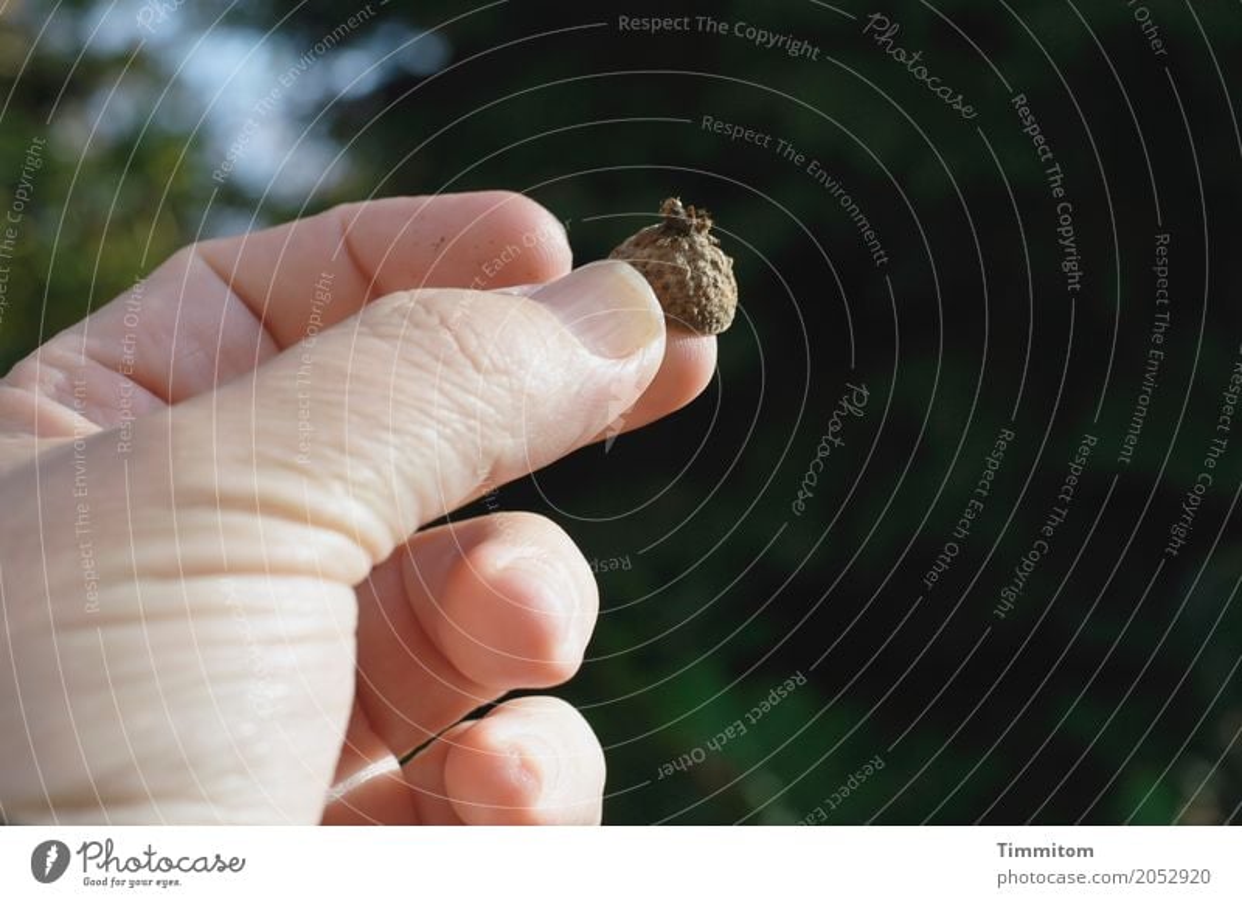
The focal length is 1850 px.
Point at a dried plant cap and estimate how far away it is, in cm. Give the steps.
Position in the image: (685, 267)
Opposite edges: (660, 205), (724, 329)
Size in the image = sqrt((724 - 660)^2 + (329 - 205)^2) = 140 px
Physical size ≈ 1.7 cm
Distance from the camera = focal length * physical size / size in the image = 1850 * 1.7 / 140 = 22.5 cm
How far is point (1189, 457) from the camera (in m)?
0.247
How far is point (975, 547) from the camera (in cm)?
25.2
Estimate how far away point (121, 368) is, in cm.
25.4
